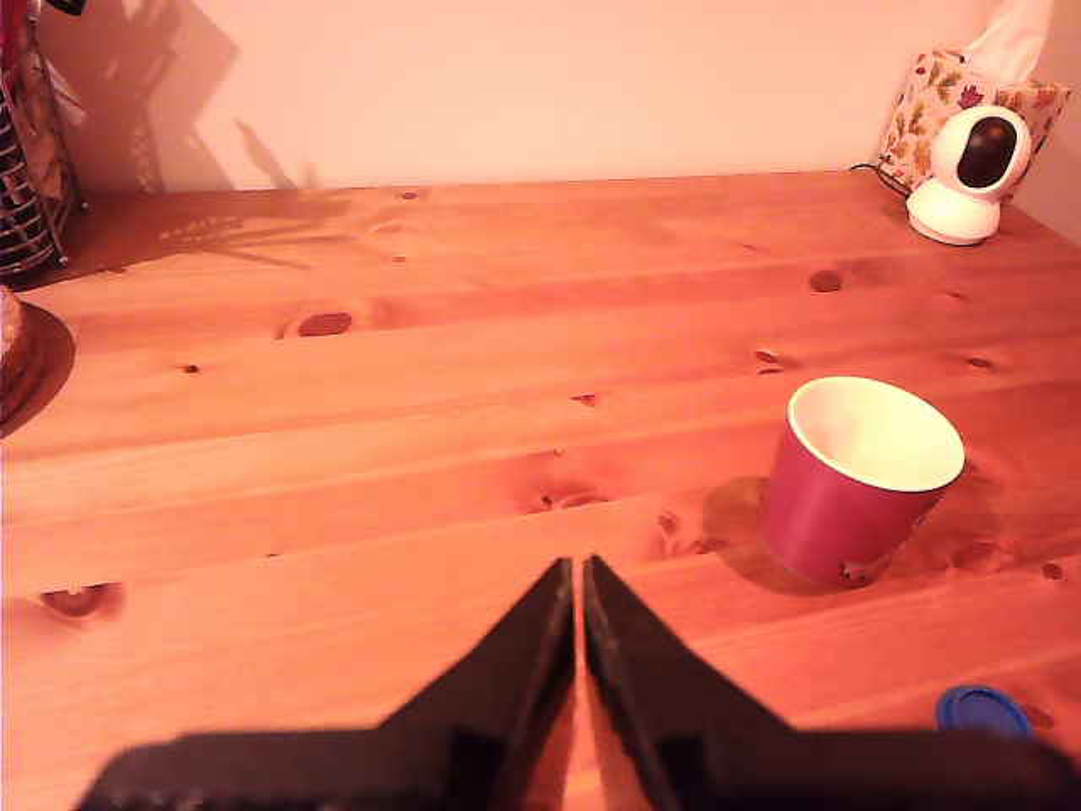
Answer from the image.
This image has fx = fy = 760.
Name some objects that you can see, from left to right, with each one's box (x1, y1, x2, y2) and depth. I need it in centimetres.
1. brown round object: [0, 286, 34, 395]; 47.2 cm
2. brown round object: [0, 341, 46, 424]; 47.2 cm
3. black wire basket: [0, 20, 88, 275]; 55.2 cm
4. red paper cup: [763, 377, 964, 588]; 41.5 cm
5. floral tissue box: [877, 51, 1071, 189]; 78.6 cm
6. white security camera: [907, 105, 1032, 245]; 70.7 cm

